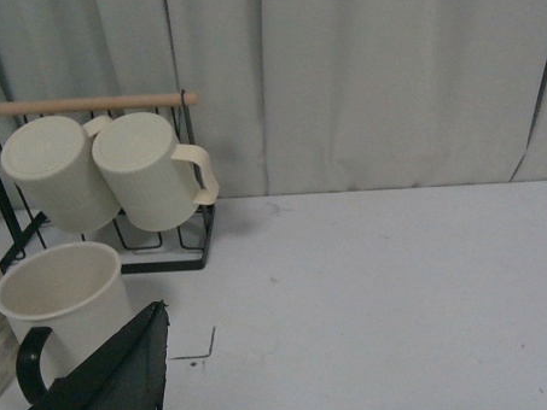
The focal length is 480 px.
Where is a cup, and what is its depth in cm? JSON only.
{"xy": [140, 157], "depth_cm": 42.2}
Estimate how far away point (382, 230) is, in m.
0.582
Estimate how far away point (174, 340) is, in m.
0.436
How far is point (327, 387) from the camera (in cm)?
38.9
